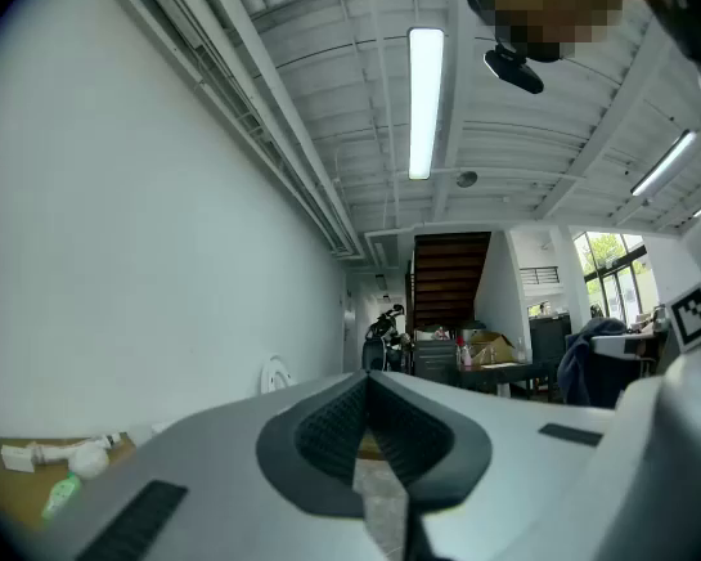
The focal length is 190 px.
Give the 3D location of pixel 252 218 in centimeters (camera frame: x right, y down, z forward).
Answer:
(-77.9, -49.0, 142.3)

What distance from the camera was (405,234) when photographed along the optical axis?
271.1 centimetres

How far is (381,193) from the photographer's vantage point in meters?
2.218

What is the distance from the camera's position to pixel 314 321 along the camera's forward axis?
241.0cm

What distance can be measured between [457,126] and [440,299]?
3.082 m

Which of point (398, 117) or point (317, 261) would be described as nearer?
point (398, 117)

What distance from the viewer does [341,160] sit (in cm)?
176.1

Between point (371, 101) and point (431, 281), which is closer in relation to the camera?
point (371, 101)

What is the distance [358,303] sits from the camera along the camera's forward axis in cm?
467.4

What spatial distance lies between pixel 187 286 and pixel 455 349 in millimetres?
2558

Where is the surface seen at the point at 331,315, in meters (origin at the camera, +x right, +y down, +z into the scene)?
(-0.302, 0.551, 2.991)

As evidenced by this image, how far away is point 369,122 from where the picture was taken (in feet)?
4.428

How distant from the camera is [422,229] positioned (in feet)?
8.262

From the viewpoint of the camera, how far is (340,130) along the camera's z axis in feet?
4.720

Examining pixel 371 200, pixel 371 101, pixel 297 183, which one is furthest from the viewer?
pixel 371 200

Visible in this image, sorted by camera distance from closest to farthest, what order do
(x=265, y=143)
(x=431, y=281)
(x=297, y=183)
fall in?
(x=265, y=143) < (x=297, y=183) < (x=431, y=281)

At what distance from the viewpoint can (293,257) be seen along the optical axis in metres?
2.020

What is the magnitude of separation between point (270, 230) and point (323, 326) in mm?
1532

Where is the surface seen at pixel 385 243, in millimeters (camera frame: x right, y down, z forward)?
(589, -628, 3234)

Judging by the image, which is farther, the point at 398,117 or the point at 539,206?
the point at 539,206

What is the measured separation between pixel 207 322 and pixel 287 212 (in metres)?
1.313

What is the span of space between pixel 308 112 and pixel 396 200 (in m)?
1.220

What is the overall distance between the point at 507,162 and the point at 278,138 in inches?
87.09
